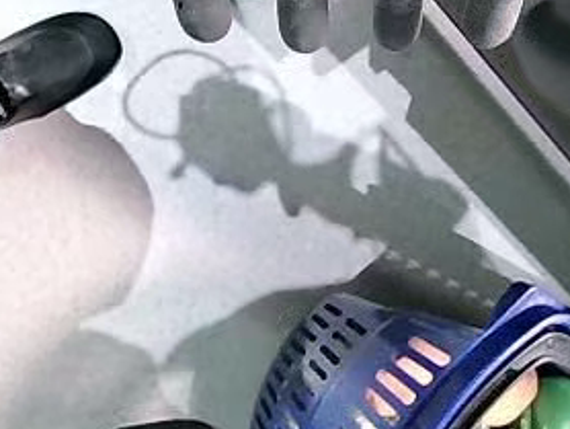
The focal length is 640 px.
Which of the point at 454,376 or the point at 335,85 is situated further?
the point at 335,85

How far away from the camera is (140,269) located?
0.673m

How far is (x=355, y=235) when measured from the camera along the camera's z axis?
719 millimetres

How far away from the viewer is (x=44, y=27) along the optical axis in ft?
1.909

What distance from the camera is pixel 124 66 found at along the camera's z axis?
642mm

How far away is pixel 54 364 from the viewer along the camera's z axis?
0.667 metres

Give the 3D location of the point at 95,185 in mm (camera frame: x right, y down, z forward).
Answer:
(-182, -29, 652)

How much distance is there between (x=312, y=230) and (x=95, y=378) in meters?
0.262

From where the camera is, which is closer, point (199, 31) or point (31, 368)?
point (199, 31)

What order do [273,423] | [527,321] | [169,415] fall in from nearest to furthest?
[527,321], [273,423], [169,415]

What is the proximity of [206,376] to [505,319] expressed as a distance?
403mm

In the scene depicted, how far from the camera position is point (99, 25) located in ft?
1.974

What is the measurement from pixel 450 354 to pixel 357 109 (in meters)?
0.361

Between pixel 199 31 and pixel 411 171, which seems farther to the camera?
pixel 411 171

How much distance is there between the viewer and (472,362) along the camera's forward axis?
1.226 ft

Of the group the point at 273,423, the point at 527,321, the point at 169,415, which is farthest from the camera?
the point at 169,415

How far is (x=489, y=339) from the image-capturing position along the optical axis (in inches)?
14.86

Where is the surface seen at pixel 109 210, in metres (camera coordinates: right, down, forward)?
(-0.170, -0.005, 0.658)

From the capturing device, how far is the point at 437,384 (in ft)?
1.247

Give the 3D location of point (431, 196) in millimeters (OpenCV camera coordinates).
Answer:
(170, -21, 730)

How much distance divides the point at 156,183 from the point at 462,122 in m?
0.345

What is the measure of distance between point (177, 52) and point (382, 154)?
243 millimetres

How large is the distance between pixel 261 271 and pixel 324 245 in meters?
0.075
